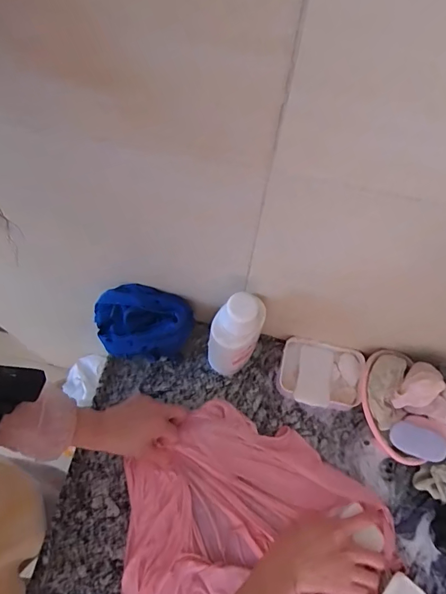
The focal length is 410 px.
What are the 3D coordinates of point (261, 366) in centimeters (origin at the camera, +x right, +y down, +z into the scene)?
(6.3, 11.2, 66.1)

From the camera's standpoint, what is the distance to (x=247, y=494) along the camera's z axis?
22.93 inches

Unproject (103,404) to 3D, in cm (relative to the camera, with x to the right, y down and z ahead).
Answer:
(-18.3, 16.4, 62.6)

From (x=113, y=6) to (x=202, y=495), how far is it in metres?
0.566

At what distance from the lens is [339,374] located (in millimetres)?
645

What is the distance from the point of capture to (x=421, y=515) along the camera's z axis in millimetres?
569

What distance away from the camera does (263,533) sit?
1.845ft

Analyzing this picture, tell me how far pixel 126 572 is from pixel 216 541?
0.401 feet

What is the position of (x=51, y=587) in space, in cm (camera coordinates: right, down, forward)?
(-22.5, 38.1, 53.6)

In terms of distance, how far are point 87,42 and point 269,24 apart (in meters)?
0.118

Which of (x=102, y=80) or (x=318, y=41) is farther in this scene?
(x=102, y=80)

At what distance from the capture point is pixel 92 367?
1089 mm

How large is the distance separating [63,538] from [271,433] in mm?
322

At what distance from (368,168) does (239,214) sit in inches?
4.84

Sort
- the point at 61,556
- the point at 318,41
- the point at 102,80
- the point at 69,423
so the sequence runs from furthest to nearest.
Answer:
the point at 61,556 → the point at 69,423 → the point at 102,80 → the point at 318,41

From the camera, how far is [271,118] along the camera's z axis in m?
0.277

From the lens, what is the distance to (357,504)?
0.566m

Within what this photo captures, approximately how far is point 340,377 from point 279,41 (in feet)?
1.705

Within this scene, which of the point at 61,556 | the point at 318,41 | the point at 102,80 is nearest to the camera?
the point at 318,41

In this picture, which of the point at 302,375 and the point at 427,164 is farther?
the point at 302,375

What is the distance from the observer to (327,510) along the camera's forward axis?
567 mm

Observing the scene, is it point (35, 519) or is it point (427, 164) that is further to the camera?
point (35, 519)

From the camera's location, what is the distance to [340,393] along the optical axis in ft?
2.085
